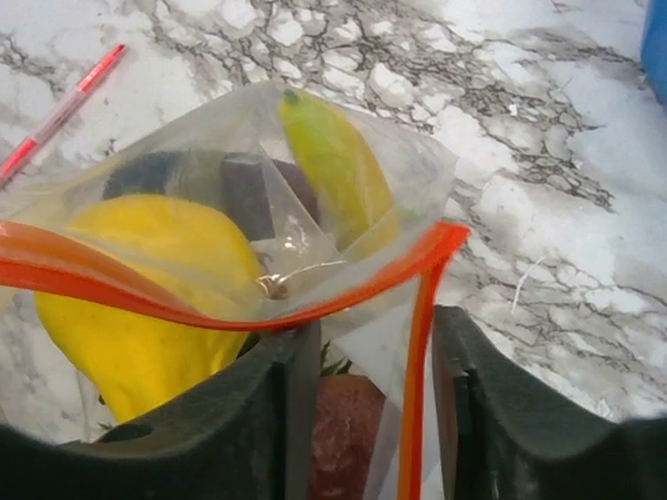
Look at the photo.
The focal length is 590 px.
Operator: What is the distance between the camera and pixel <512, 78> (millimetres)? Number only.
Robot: 378
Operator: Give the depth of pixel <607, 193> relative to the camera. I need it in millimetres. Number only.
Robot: 341
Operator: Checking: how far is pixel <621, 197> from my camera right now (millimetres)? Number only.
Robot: 338
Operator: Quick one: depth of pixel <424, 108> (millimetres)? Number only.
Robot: 386
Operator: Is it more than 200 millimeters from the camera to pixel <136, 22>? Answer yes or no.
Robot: yes
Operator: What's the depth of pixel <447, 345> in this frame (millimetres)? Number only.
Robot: 117
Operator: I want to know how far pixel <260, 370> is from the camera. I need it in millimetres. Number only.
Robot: 101
